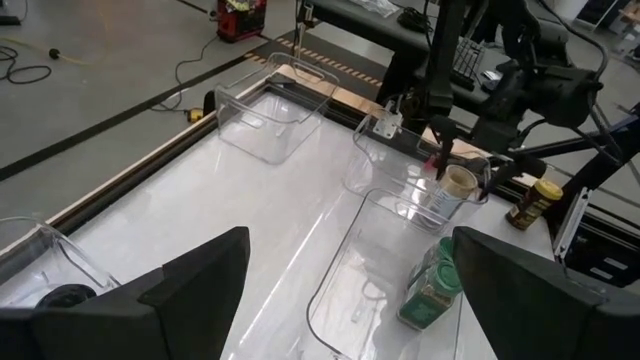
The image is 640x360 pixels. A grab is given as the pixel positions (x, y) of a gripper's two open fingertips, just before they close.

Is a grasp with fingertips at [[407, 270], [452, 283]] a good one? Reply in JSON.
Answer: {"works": true}

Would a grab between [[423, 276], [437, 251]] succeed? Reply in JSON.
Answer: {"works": false, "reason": "finger_hits_object"}

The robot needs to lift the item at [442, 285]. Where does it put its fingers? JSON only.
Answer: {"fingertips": [[407, 272], [459, 296]]}

